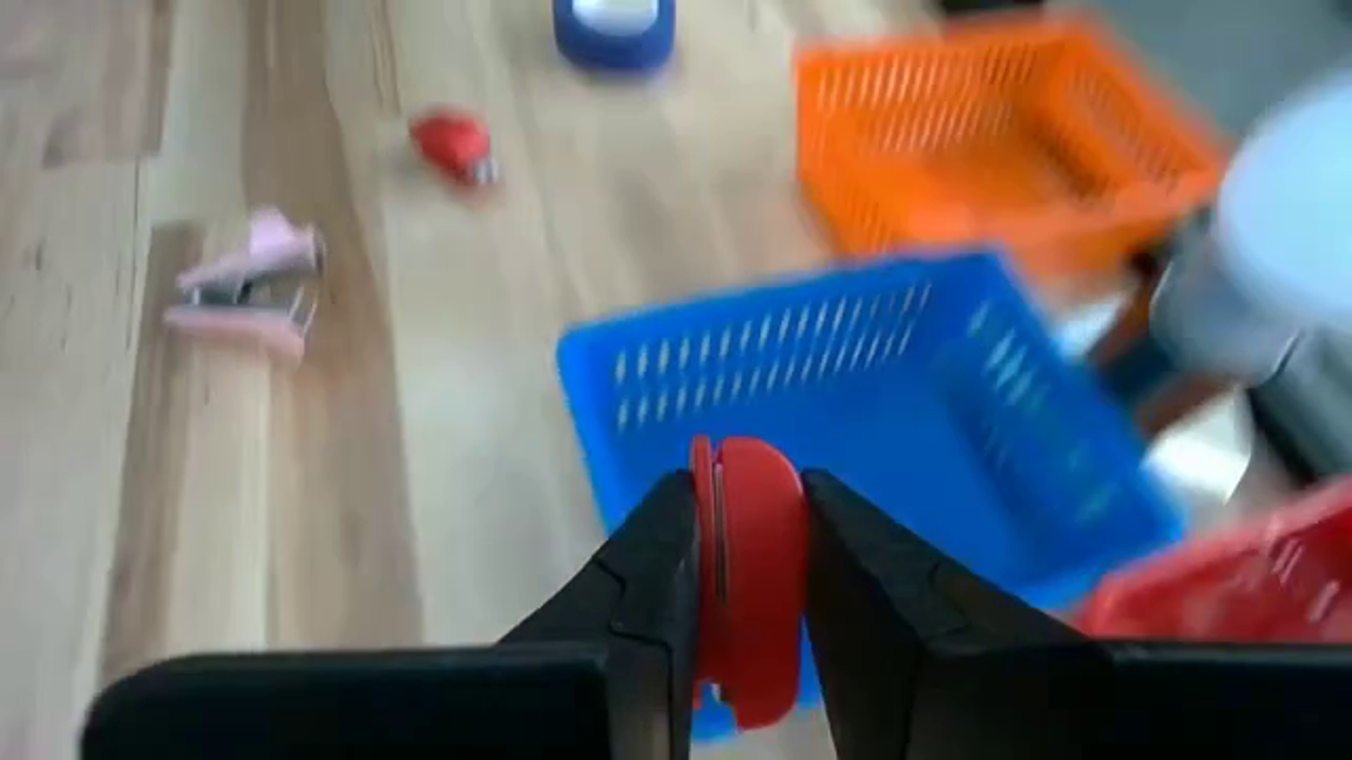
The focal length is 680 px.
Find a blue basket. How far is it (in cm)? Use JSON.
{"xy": [928, 412], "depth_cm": 25.8}
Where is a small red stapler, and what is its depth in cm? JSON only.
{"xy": [744, 568], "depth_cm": 8.7}
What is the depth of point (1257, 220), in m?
0.155
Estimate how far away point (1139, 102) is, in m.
0.289
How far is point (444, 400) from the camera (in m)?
0.246
